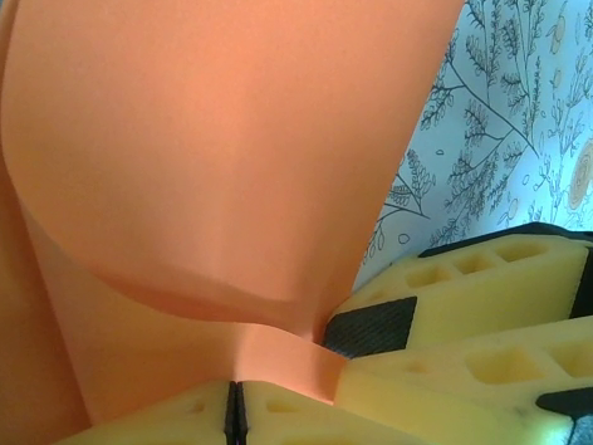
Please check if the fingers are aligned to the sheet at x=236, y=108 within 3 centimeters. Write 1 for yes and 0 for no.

0

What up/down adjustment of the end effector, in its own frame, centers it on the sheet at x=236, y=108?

up by 5.2 centimeters

